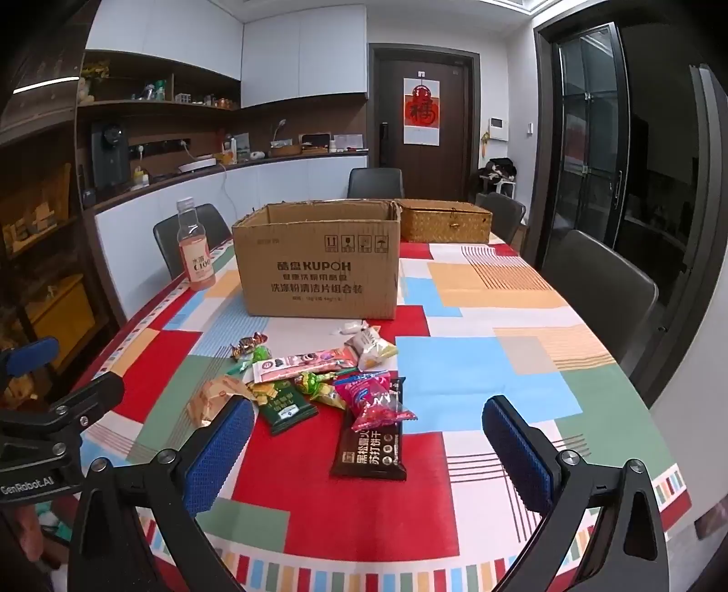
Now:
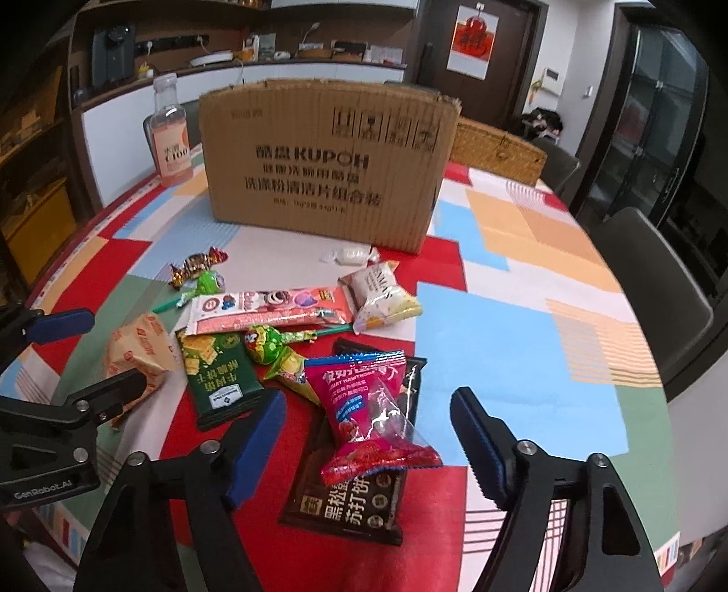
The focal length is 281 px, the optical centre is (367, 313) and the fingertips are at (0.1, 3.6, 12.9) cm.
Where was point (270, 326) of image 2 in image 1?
[309, 371]
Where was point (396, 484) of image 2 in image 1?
[395, 439]
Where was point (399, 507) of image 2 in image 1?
[400, 453]
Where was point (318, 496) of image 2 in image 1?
[351, 450]
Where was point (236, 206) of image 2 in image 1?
[266, 304]
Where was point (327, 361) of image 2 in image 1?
[344, 380]
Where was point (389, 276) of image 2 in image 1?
[375, 334]
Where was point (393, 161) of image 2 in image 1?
[365, 263]
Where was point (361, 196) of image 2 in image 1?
[350, 288]
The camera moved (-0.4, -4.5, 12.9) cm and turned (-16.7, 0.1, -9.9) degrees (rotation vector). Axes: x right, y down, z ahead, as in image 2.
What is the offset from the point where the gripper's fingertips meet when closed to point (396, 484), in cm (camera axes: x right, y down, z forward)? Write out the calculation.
Match in image 1: (395, 439)
Lens distortion: too large to triangulate
Estimated depth ≈ 12.6 cm
Right of the camera ≈ 1.5 cm
Down from the camera ≈ 8.8 cm
From the fingertips = (right, down, depth) - fingertips = (1.5, 8.8, 12.6) - (0.1, 3.6, 12.9) = (1.4, 5.2, -0.3) cm
Would closing now pinch that exact spot? no
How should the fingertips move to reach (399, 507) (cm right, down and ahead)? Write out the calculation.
Match in image 1: (400, 453)
Lens distortion: too large to triangulate
Estimated depth ≈ 12.1 cm
Right of the camera ≈ 1.6 cm
Down from the camera ≈ 10.1 cm
From the fingertips = (right, down, depth) - fingertips = (1.6, 10.1, 12.1) - (0.1, 3.6, 12.9) = (1.5, 6.5, -0.8) cm
Would closing now pinch that exact spot? no
